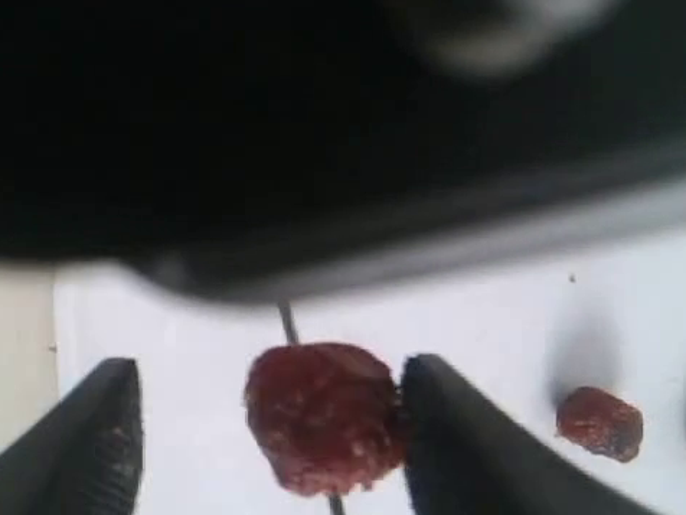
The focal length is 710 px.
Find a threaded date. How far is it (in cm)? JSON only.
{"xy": [324, 414], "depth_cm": 12.3}
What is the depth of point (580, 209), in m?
0.261
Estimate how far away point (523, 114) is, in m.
0.249
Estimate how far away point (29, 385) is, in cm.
24.2
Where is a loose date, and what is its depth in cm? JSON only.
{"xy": [601, 420], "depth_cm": 24.2}
